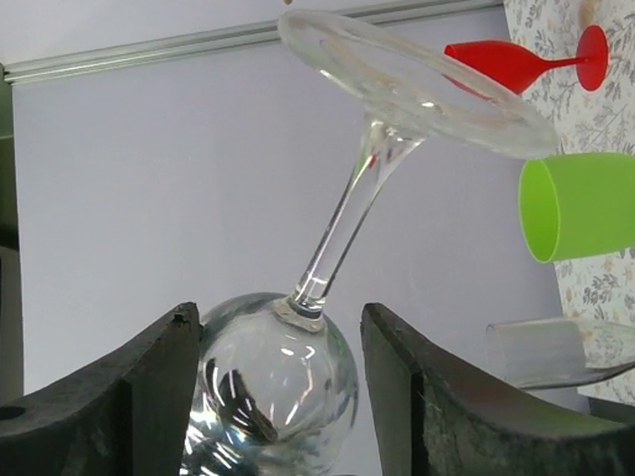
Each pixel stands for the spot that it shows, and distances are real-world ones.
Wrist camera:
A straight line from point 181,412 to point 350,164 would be 84.4cm long.
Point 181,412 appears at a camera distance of 11.9cm.
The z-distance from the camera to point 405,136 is 12.3cm.
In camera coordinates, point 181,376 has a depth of 11.9cm.
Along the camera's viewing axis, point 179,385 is 11.7cm out.
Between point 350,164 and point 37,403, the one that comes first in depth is point 37,403.
